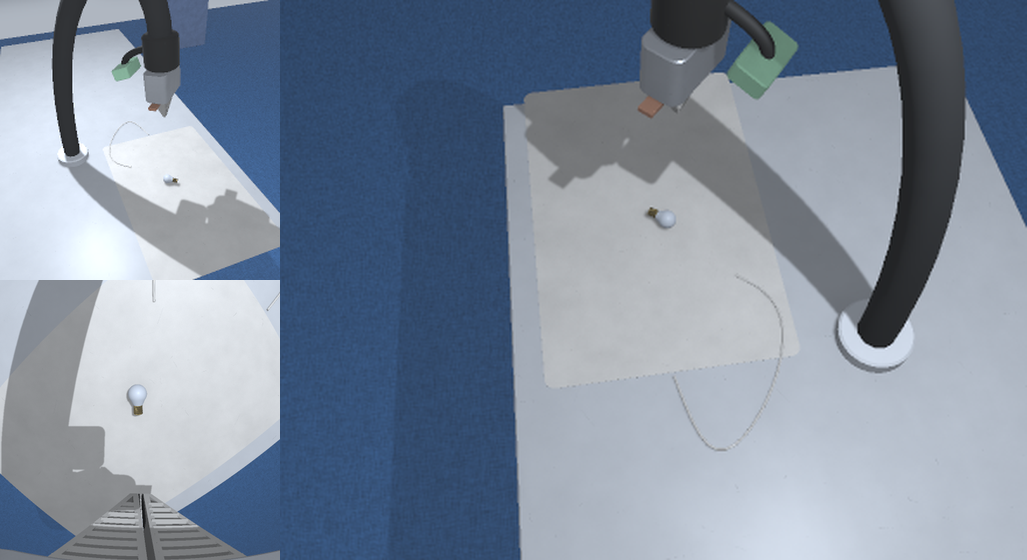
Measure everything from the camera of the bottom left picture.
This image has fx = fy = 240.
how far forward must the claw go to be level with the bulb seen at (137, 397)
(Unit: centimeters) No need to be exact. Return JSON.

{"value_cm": 19}

